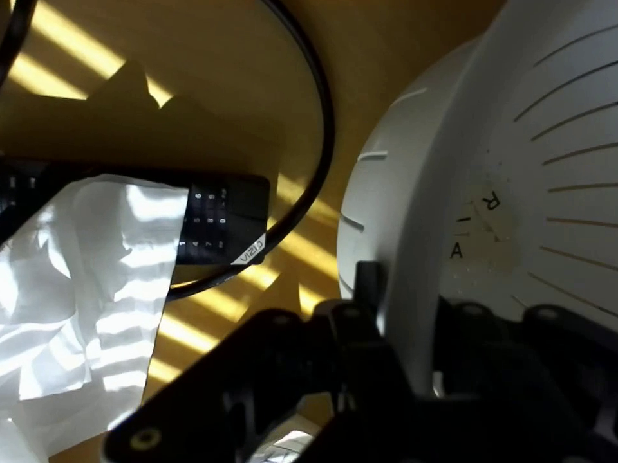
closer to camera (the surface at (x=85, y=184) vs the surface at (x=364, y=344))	The surface at (x=364, y=344)
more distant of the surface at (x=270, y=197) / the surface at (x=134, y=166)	The surface at (x=270, y=197)
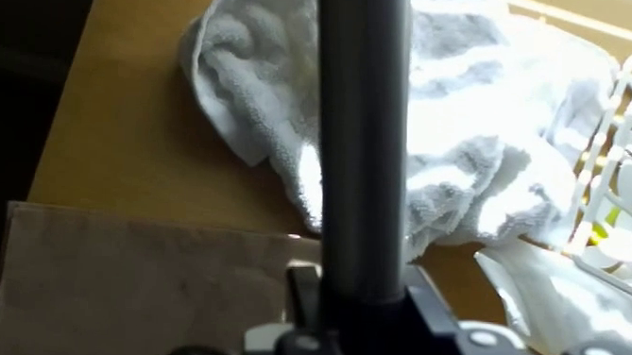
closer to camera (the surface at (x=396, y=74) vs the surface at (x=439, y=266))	The surface at (x=396, y=74)
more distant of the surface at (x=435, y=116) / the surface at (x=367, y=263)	The surface at (x=435, y=116)
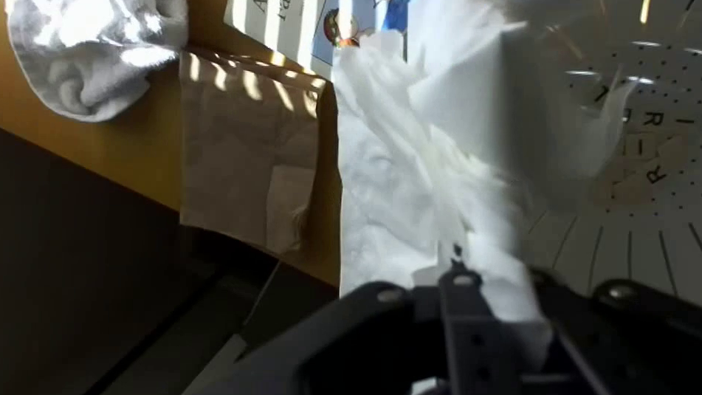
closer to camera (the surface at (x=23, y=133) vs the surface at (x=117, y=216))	The surface at (x=23, y=133)
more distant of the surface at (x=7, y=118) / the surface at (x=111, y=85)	The surface at (x=7, y=118)
